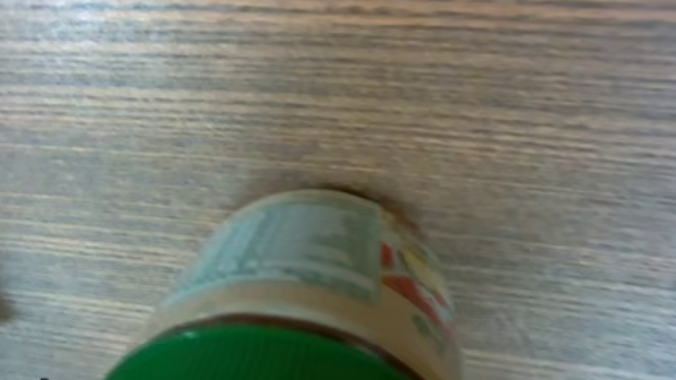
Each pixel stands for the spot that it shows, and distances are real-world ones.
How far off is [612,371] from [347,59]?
106 mm

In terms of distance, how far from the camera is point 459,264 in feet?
0.44

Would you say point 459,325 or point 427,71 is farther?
point 459,325

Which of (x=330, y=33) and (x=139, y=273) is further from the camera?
(x=139, y=273)

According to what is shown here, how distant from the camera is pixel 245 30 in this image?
0.12 metres

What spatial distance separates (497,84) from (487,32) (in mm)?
11

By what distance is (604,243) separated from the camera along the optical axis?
128 mm

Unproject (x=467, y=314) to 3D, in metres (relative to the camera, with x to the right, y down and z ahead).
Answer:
(0.033, 0.033, 0.138)

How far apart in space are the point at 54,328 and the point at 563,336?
15.1 cm

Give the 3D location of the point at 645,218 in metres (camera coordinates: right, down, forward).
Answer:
(0.069, 0.007, 0.125)

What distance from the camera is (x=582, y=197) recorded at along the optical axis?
0.12 meters

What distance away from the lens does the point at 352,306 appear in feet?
0.26

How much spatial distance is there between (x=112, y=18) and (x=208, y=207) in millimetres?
52

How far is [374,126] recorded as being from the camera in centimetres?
12.3

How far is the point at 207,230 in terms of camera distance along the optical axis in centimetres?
13.6

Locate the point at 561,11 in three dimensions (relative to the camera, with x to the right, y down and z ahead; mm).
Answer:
(45, -36, 112)

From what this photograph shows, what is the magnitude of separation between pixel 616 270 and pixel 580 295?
0.033 feet

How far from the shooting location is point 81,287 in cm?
14.7

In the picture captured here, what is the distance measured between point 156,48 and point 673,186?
122mm

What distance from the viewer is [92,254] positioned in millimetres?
142
